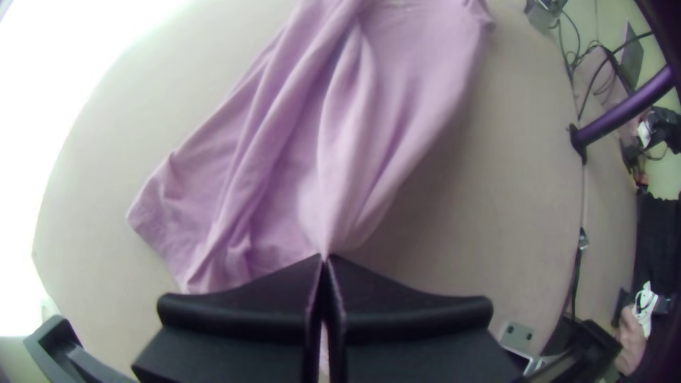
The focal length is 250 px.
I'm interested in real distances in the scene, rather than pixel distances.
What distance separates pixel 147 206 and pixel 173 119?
97mm

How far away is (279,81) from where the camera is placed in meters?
0.21

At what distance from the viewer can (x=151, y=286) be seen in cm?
17.8

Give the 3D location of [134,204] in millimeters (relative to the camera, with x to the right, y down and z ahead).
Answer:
(-180, 8, 182)

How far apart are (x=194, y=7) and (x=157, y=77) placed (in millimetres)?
164

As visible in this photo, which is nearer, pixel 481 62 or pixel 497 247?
pixel 497 247

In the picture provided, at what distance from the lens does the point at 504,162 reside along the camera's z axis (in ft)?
0.67

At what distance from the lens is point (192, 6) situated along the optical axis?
27.3 centimetres

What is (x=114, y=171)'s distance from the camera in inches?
8.06

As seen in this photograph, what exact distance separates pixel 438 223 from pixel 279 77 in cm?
19.2

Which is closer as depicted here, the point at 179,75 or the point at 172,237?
the point at 172,237

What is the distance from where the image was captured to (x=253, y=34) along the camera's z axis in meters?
0.24

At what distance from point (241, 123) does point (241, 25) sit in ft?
0.55

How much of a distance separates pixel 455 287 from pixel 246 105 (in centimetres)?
24.5

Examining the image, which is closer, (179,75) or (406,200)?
(406,200)

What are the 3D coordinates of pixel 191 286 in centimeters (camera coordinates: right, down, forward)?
(-10.7, 7.3, 16.9)

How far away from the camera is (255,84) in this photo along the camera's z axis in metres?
0.21

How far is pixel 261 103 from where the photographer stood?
200mm

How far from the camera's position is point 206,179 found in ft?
0.64

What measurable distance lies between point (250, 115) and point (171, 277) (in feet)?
0.53

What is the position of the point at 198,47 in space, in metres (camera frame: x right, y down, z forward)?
(-0.160, -0.190, 0.242)
